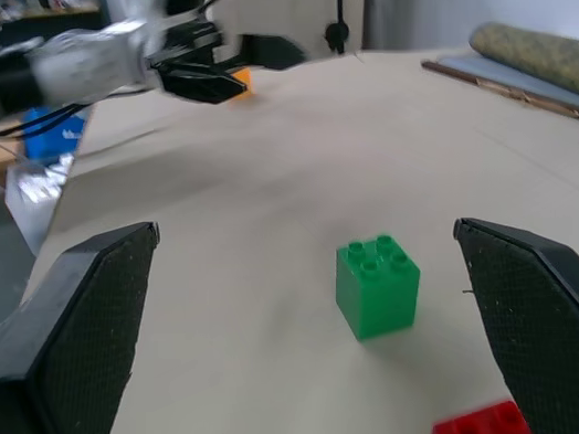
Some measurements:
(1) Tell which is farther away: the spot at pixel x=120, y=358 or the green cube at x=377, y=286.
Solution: The green cube at x=377, y=286.
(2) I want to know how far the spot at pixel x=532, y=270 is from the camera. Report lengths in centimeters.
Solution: Around 7.5 centimeters.
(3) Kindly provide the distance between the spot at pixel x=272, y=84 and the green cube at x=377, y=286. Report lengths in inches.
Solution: Around 18.0 inches.
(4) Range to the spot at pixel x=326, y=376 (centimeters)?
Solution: Around 20.8 centimeters.
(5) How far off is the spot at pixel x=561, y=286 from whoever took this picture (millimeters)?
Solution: Around 68 millimeters.
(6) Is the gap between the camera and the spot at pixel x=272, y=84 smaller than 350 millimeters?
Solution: No.
